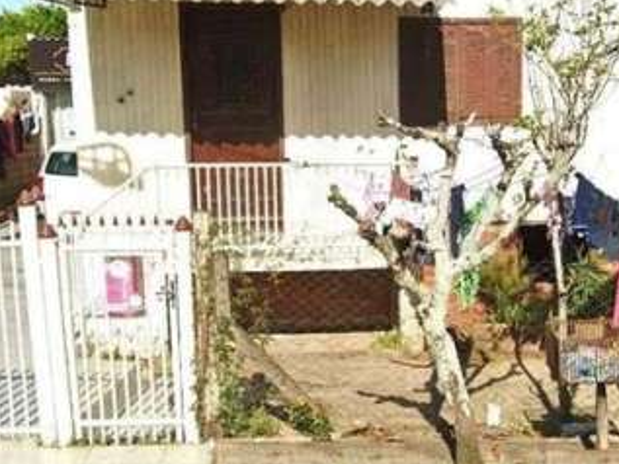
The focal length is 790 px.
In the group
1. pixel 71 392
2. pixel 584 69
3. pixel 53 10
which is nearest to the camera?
pixel 71 392

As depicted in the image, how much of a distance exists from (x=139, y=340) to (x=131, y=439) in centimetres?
81

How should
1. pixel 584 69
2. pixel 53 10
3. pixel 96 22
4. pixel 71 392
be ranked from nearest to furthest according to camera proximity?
pixel 71 392, pixel 584 69, pixel 96 22, pixel 53 10

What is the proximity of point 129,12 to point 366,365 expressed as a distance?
15.1ft

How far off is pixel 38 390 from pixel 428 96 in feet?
17.7

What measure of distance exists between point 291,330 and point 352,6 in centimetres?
390

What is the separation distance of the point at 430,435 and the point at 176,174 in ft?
14.2

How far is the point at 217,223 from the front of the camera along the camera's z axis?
8.19 metres

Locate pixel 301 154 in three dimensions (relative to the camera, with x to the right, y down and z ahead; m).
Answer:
(-0.09, -0.87, 8.84)

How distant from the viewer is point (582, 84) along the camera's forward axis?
6.91 metres

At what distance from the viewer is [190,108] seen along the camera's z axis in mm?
8833

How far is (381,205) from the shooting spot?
792 cm

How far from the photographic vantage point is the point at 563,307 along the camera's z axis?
6292mm

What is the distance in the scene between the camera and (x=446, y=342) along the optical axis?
15.4ft

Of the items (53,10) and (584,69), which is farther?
(53,10)

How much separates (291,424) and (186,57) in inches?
176

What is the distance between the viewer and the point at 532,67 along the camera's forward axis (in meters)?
8.82

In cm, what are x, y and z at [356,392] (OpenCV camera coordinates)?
(45, 154, 759)

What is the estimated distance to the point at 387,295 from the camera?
9567mm

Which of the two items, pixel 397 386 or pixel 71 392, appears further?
pixel 397 386

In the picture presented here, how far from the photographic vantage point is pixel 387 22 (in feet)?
28.5

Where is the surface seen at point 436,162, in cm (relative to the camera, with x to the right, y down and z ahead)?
(144, -79, 886)

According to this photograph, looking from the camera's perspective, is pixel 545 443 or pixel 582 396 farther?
pixel 582 396
